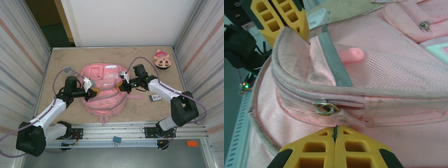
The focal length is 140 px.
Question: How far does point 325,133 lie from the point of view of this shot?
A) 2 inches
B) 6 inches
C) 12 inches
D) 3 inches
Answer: D) 3 inches

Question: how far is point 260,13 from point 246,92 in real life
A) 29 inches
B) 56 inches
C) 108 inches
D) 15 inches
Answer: D) 15 inches

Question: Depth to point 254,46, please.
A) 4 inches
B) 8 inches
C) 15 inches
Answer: C) 15 inches

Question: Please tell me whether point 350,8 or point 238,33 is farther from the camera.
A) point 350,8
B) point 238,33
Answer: A) point 350,8

